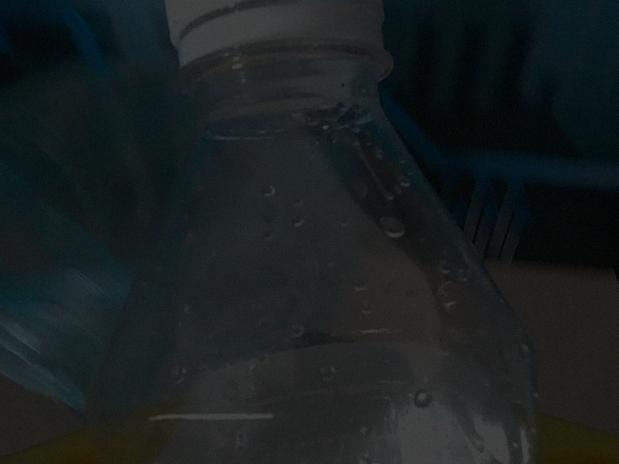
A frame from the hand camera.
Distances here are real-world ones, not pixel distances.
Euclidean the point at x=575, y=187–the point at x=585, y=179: 1.3 cm
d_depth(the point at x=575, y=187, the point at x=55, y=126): 14.8 cm
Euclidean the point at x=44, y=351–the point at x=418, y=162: 41.7 cm
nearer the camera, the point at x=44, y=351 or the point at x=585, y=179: the point at x=44, y=351
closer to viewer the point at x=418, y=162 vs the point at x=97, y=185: the point at x=97, y=185
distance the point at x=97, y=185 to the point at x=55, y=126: 5.1 cm
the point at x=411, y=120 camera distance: 49.5 cm
